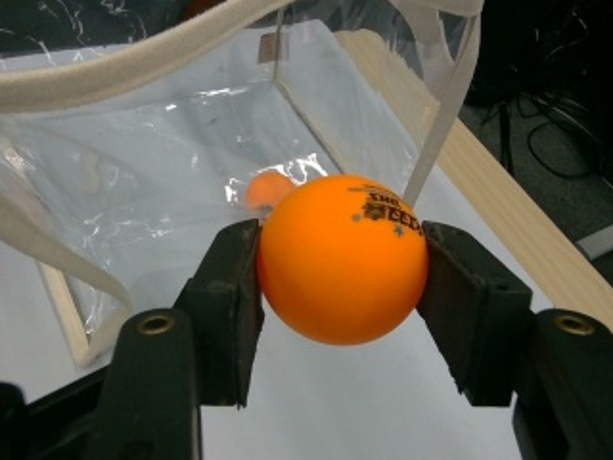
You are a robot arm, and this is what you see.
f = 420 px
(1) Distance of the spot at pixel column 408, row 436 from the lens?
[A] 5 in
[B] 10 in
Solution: B
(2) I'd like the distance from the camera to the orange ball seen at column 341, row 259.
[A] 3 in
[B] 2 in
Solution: A
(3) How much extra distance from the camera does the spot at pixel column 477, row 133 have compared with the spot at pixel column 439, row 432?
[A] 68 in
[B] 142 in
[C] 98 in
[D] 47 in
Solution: D
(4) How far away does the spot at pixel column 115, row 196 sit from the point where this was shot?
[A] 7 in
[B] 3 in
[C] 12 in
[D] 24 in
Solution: C
